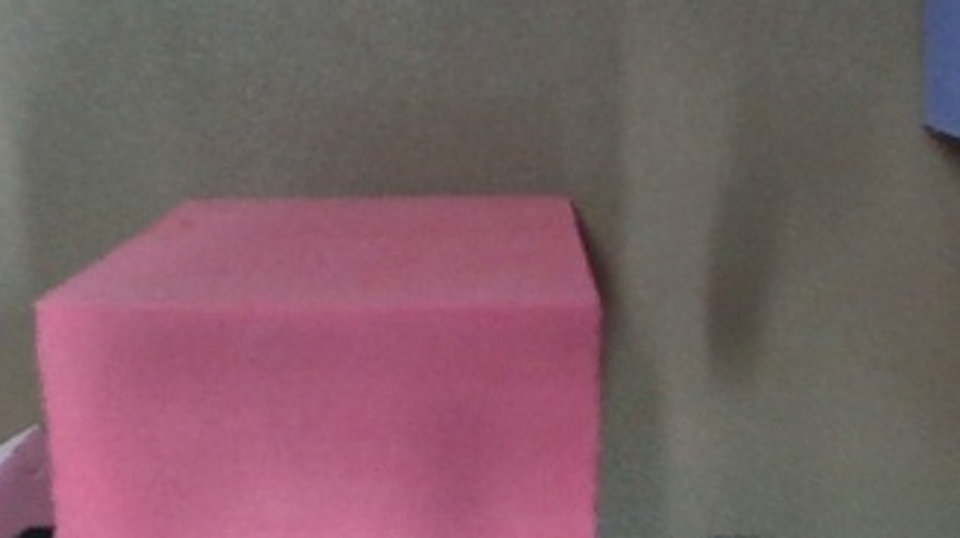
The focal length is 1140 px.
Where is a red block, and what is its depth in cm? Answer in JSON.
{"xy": [323, 407], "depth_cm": 11.8}
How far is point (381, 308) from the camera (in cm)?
11.6
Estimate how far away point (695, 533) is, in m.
0.18
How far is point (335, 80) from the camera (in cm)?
17.2
